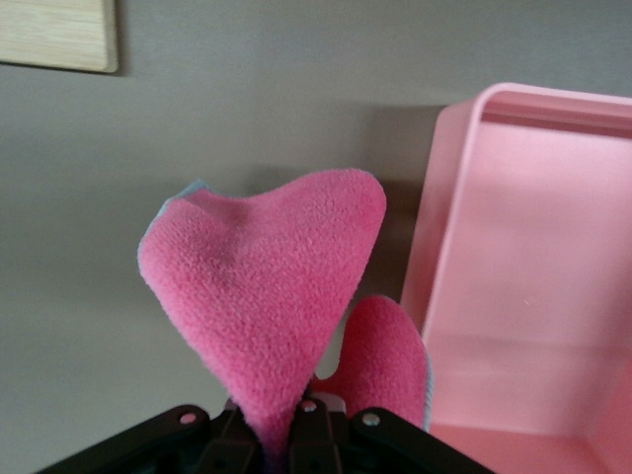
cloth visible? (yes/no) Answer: Yes
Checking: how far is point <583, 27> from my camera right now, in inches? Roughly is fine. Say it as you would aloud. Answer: Eleven inches
